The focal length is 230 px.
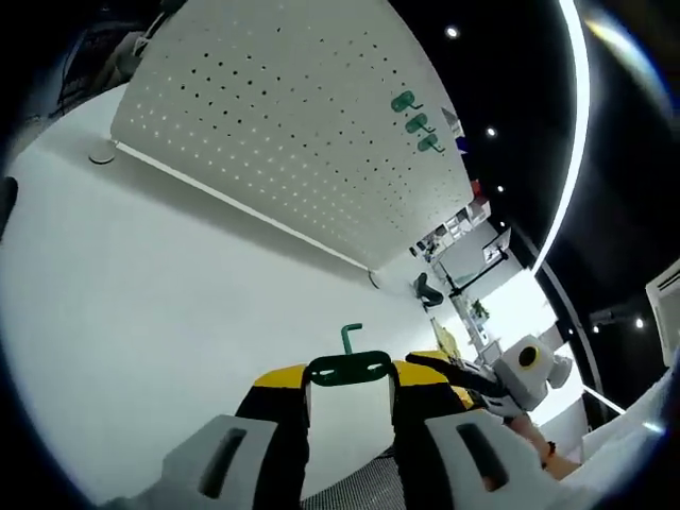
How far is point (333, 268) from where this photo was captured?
0.492 metres

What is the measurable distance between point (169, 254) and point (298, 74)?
27.0 cm

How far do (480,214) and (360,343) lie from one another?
198.77 inches

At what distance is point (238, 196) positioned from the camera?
332mm

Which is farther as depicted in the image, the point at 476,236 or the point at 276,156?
the point at 476,236

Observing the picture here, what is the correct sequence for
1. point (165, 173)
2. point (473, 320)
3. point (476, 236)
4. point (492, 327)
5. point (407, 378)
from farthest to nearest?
point (476, 236)
point (492, 327)
point (473, 320)
point (165, 173)
point (407, 378)

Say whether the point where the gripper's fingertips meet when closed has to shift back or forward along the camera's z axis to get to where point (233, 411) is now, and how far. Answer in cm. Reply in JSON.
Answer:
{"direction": "forward", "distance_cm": 3.2}

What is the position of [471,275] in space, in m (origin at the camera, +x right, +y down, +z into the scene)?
(1.282, 0.155, 2.032)

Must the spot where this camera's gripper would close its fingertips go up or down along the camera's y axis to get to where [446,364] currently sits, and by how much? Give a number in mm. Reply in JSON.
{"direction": "down", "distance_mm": 48}

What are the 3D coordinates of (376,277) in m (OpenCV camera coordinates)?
(0.095, 0.052, 0.672)

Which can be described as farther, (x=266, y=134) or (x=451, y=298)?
(x=451, y=298)

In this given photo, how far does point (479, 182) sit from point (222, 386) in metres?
5.450

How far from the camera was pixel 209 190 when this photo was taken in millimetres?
299

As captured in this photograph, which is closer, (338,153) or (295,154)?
(295,154)

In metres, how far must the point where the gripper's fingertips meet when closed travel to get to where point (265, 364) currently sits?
0.146

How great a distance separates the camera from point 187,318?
17.9 centimetres

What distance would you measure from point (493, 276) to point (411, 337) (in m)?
5.439

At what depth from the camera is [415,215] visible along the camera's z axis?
51.4 centimetres

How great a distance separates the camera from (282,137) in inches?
11.03

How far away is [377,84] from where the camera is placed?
0.249 metres

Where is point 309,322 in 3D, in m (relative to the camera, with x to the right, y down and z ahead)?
(-0.053, 0.093, 0.327)

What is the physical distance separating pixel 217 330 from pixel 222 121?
26.4 cm

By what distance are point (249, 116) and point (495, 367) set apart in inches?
17.52

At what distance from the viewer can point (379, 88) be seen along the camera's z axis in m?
0.255

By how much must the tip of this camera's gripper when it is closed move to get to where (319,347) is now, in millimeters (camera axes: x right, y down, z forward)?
(-35, 76, 184)

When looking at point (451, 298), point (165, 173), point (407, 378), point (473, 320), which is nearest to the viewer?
point (407, 378)

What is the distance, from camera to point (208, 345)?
182mm
